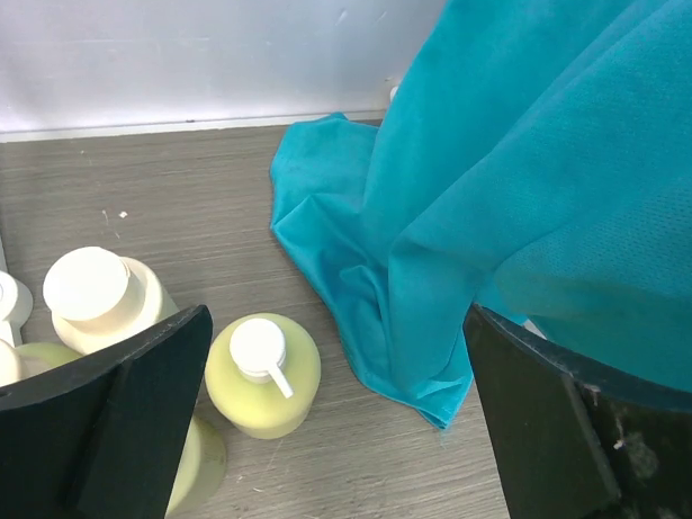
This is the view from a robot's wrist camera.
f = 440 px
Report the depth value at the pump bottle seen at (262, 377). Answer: Roughly 248 mm from the viewpoint.
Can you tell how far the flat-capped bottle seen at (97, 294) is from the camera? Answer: Maybe 255 mm.
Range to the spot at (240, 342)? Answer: Looks like 242 mm.
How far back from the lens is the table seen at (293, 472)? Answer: 366 mm or so.
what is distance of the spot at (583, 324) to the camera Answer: I'd say 163 mm.
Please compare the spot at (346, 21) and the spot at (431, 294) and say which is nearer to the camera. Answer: Should be the spot at (431, 294).
